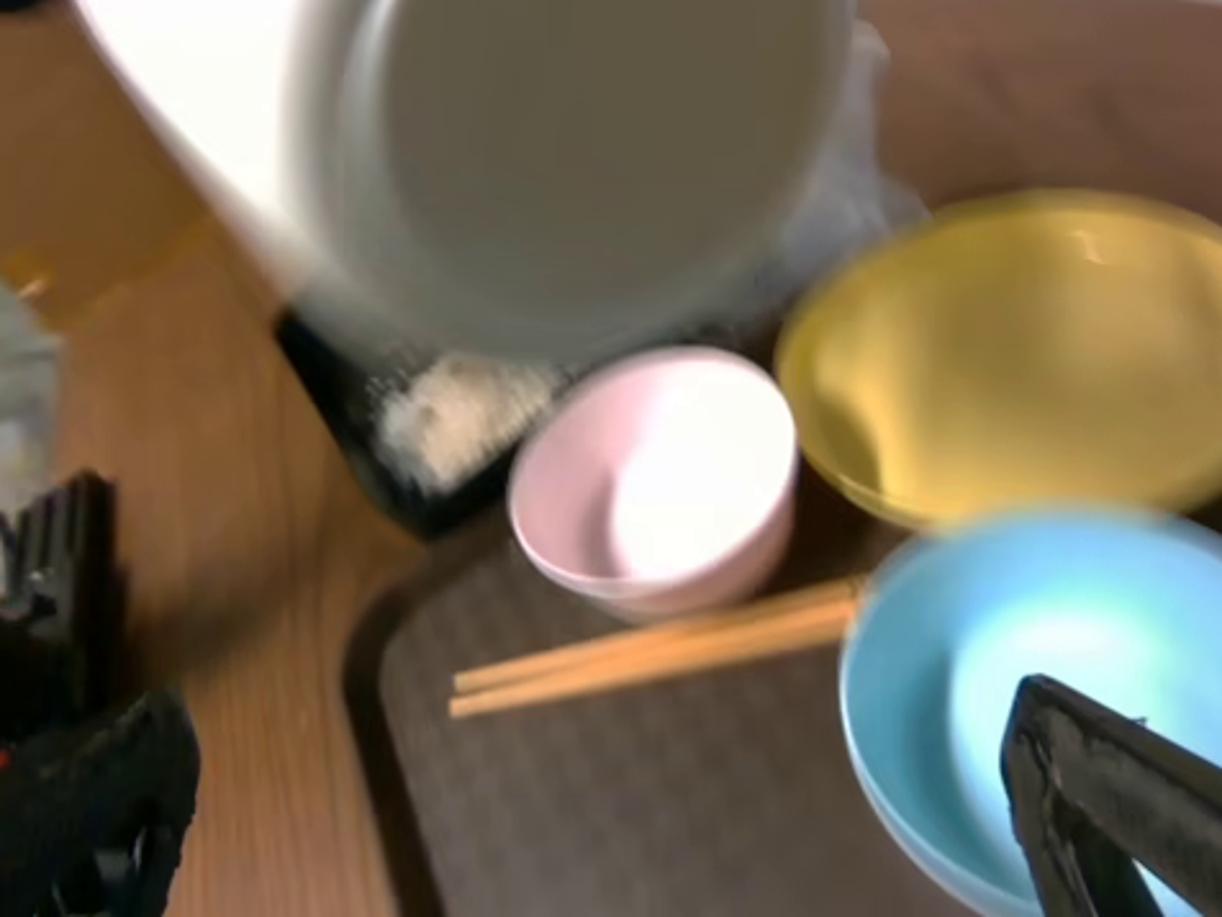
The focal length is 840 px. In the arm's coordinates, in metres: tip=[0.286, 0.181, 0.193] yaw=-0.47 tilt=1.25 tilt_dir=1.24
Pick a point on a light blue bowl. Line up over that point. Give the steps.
Light blue bowl: pixel (1112, 599)
Going straight down, the gripper lands: below the image
Offset right in the image ≈ 0.100 m
Offset up in the image ≈ 0.099 m
Image right, in the arm's axes = (cos(yaw), sin(yaw)) = (cos(-0.47), sin(-0.47)) = (0.892, -0.453)
Image up, in the arm's axes = (-sin(yaw), cos(yaw)) = (0.453, 0.892)
Move = offset right × image right + offset up × image up = 0.100 × (0.892, -0.453) + 0.099 × (0.453, 0.892) = (0.134, 0.043) m
Goal = tip + move = (0.286, 0.181) + (0.134, 0.043) = (0.420, 0.224) m
Length of the move = √(0.134² + 0.043²) = 0.141 m
Lined up already (within 0.02 m)? 0.141 ≥ 0.02, so no
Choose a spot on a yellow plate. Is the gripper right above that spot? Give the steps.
Yellow plate: pixel (1038, 360)
Going straight down, the gripper lands: below the image
Offset right in the image ≈ 0.126 m
Offset up in the image ≈ 0.232 m
Image right, in the arm's axes = (cos(yaw), sin(yaw)) = (cos(-0.47), sin(-0.47)) = (0.892, -0.453)
Image up, in the arm's axes = (-sin(yaw), cos(yaw)) = (0.453, 0.892)
Move = offset right × image right + offset up × image up = 0.126 × (0.892, -0.453) + 0.232 × (0.453, 0.892) = (0.217, 0.150) m
Goal = tip + move = (0.286, 0.181) + (0.217, 0.150) = (0.503, 0.331) m
Length of the move = √(0.217² + 0.150²) = 0.264 m
Lined up (within 0.02 m)? 0.264 ≥ 0.02, so no
